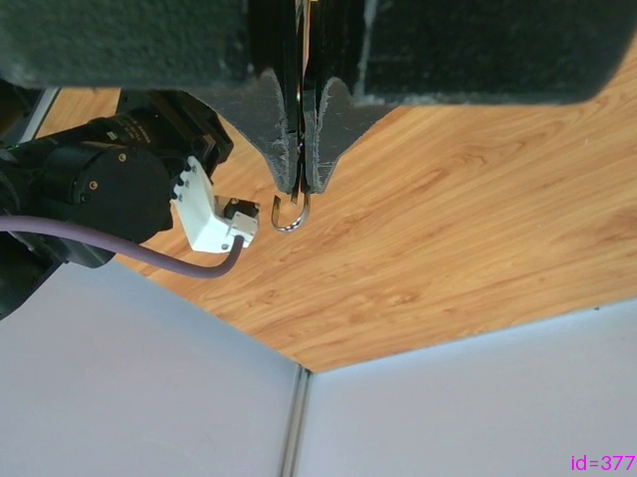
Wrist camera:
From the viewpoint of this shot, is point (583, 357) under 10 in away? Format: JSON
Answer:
{"result": false}
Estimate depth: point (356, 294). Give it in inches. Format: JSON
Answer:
{"result_in": 28}
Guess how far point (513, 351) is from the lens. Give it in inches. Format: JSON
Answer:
{"result_in": 28}
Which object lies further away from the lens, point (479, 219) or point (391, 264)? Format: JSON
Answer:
{"result": "point (391, 264)"}
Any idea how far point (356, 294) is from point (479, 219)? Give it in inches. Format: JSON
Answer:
{"result_in": 10}
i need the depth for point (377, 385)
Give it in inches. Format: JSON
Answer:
{"result_in": 34}
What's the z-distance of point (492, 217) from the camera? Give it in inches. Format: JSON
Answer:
{"result_in": 21}
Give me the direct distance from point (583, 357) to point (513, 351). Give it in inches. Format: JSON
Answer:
{"result_in": 4}
